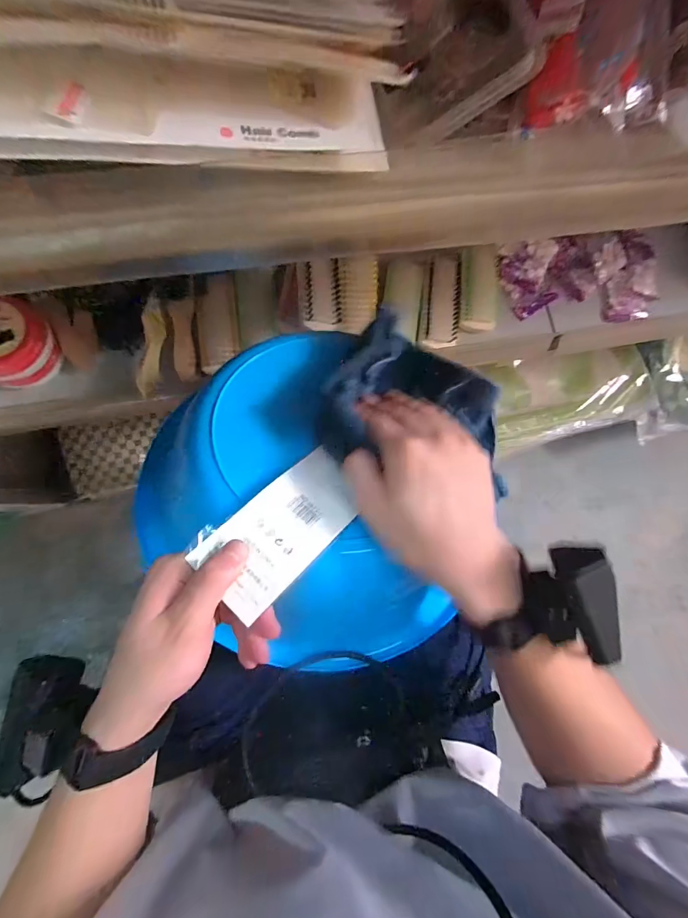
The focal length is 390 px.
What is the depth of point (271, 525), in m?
0.267
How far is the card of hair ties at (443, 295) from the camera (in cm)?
55.2
